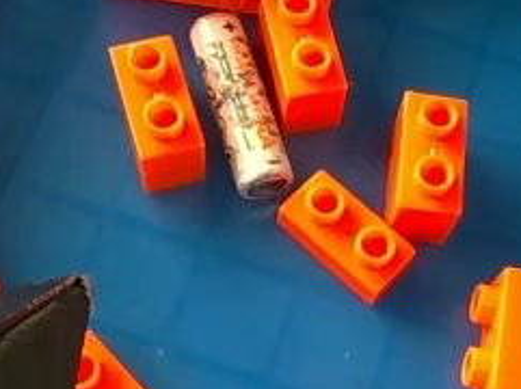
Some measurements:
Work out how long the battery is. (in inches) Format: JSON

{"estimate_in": 2}

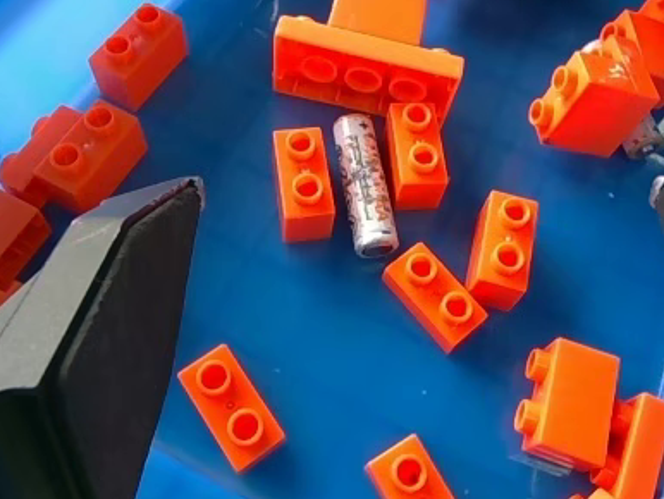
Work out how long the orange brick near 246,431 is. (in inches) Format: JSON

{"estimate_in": 1}

